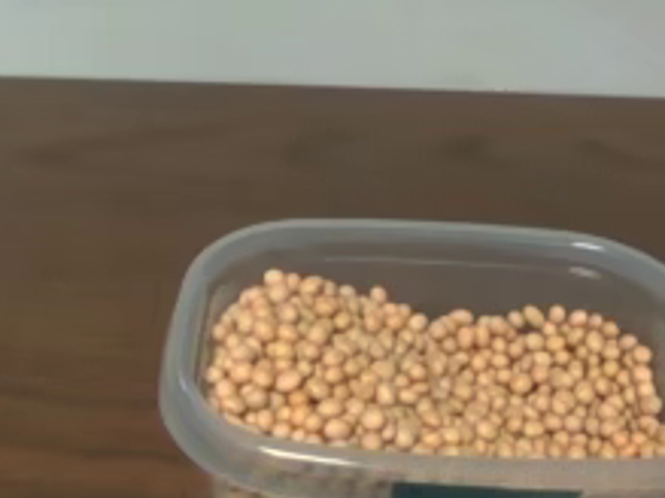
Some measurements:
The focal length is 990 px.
1. How far would I have to move to get from the point at (86, 478) to the point at (624, 359) in a straight line?
(A) 5cm
(B) 36cm
(C) 18cm
(D) 9cm
C
2. How far apart, point to point, are the point at (557, 280) and the point at (645, 150)?
(A) 26cm
(B) 49cm
(C) 92cm
A
3. Judging from the image, how far is the point at (332, 104) from the point at (259, 453)?
(A) 75cm
(B) 287cm
(C) 39cm
(D) 147cm
C
4. Okay, the point at (557, 280) versus the point at (645, 150): which one's closer to the camera?
(A) the point at (645, 150)
(B) the point at (557, 280)
B
5. Tell me how far into the scene the point at (624, 359) sits, measured from the camera.
(A) 21cm
(B) 78cm
(C) 32cm
(D) 50cm
C
6. Which is further into the scene, the point at (86, 478) or the point at (95, 223)?
(A) the point at (86, 478)
(B) the point at (95, 223)
B
7. Need depth of the point at (332, 104) from the camera.
(A) 60cm
(B) 39cm
A
